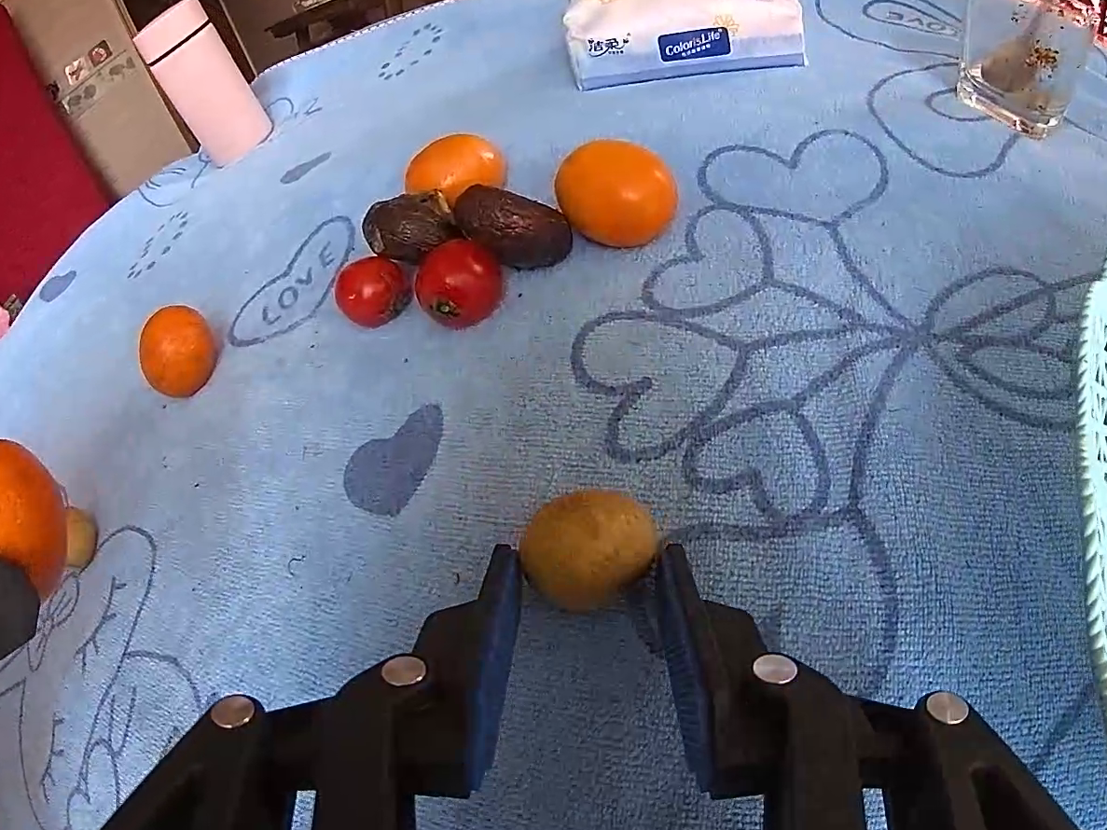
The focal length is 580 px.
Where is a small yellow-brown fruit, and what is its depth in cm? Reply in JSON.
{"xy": [587, 543], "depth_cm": 11.4}
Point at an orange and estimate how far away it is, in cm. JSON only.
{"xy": [617, 194], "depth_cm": 17.4}
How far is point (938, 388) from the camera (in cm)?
13.2
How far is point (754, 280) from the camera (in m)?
0.167
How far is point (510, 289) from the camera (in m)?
0.193
